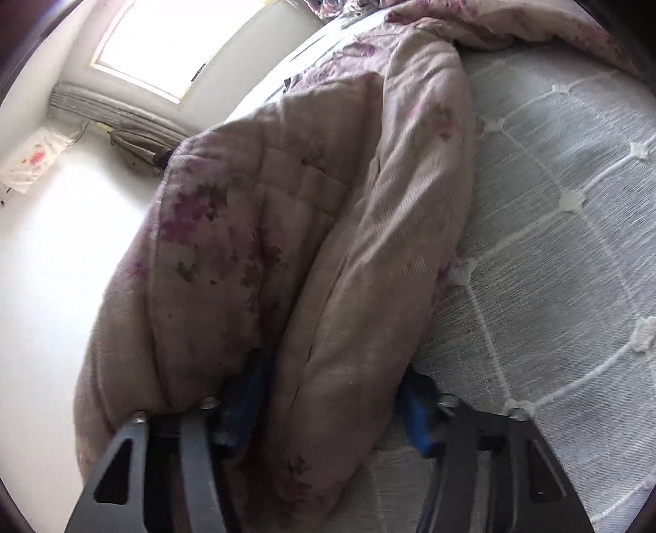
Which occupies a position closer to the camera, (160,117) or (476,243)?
(476,243)

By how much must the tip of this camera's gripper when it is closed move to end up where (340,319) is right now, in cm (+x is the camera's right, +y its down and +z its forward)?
(0.3, -2.5, -3.3)

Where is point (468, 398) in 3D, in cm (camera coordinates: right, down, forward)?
(5.9, 4.7, 8.8)

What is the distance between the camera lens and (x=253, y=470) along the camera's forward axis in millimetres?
102

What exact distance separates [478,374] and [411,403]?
1.36 inches

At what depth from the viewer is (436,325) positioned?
10.9 cm

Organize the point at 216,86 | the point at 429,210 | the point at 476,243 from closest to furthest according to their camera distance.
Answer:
the point at 429,210
the point at 476,243
the point at 216,86

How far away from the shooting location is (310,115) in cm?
12.9

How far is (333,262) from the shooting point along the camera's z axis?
0.372ft

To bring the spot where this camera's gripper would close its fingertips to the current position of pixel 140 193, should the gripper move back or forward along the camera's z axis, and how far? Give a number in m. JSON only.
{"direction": "forward", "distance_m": 1.533}

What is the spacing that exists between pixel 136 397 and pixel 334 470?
0.09 meters

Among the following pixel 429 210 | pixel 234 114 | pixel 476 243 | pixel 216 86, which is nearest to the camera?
pixel 429 210

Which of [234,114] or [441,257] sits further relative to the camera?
[234,114]

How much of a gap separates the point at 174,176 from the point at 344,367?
112mm

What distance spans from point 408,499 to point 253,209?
160 millimetres

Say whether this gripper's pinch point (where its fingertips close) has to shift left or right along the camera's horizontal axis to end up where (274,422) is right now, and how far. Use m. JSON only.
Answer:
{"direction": "left", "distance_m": 0.025}

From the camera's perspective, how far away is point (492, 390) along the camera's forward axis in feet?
0.27

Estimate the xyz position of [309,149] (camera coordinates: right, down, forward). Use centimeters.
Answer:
(-1.2, -8.3, 13.5)

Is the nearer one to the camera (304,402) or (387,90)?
(304,402)

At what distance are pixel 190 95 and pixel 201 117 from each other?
0.869 feet

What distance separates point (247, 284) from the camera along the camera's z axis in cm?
10.3

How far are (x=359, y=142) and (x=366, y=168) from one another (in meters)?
0.02

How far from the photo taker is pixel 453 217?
84 mm

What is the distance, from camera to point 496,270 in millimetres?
95

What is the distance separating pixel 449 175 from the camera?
0.08m

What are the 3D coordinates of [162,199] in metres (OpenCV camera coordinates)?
(-0.072, -0.038, 0.086)

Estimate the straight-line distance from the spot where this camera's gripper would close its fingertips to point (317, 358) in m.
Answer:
0.03
